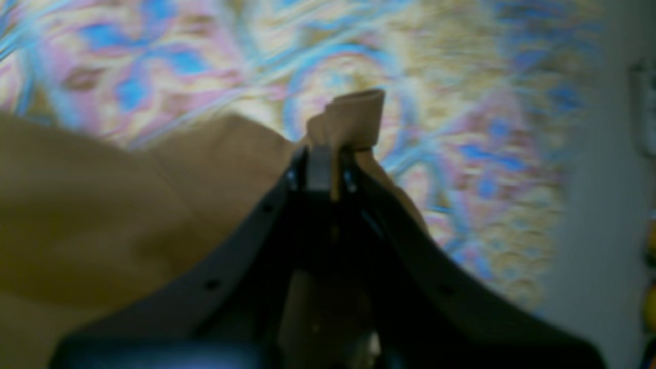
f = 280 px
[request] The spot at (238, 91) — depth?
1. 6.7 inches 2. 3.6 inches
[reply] 1.
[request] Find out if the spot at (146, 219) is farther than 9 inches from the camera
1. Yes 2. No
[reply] 2.
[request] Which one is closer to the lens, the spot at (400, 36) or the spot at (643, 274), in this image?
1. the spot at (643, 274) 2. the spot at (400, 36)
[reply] 2.
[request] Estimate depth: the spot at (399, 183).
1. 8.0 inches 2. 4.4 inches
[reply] 1.
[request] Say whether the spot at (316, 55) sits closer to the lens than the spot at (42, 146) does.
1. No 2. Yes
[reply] 1.
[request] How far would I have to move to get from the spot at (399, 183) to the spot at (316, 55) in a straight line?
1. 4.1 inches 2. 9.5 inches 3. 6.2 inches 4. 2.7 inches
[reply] 1.
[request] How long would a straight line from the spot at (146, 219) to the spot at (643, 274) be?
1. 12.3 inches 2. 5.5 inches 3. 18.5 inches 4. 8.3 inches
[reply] 3.
